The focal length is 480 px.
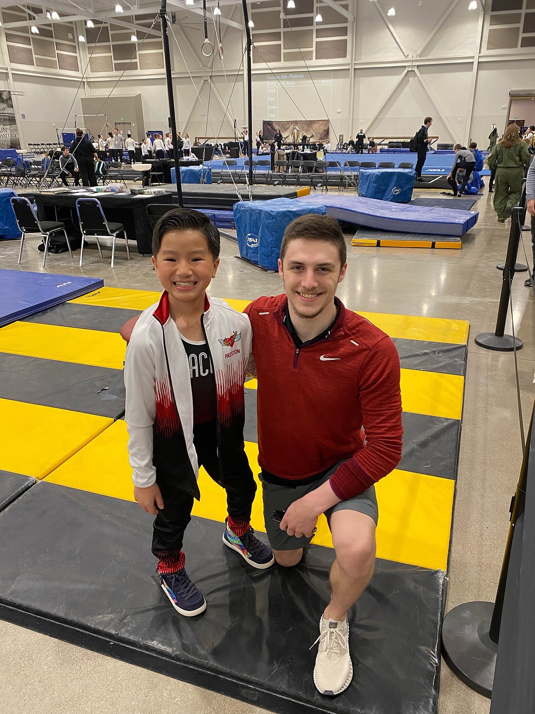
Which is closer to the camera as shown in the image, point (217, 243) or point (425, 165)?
point (217, 243)

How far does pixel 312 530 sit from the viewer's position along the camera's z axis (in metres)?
1.60

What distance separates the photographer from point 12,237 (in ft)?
30.5

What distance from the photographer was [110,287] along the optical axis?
5.94m

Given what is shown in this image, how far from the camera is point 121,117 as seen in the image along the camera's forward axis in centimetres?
2698

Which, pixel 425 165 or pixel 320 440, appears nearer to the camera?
pixel 320 440

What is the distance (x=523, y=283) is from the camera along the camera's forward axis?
5.87m

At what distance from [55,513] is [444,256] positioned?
22.0 ft

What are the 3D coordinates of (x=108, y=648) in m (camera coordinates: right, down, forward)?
(-0.57, 1.04, 1.72)

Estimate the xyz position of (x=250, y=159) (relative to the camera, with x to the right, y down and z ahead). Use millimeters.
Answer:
(-313, -3609, 8797)

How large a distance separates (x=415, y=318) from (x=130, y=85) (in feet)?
92.3

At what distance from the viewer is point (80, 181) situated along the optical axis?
61.6 feet

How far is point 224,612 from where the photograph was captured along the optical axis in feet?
5.92

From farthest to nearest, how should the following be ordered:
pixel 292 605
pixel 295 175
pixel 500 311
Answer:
pixel 295 175 > pixel 500 311 > pixel 292 605

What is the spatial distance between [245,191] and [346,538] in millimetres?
8897

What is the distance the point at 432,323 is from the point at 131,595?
3.67m

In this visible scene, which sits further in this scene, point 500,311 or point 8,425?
point 500,311

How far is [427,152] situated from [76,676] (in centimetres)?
2077

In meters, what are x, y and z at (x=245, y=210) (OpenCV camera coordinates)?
(-0.31, -2.08, 6.84)

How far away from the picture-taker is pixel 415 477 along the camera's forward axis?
8.31 feet

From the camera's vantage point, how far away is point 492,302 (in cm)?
534

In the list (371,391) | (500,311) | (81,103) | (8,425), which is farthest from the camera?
(81,103)

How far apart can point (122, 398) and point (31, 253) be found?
5894 millimetres
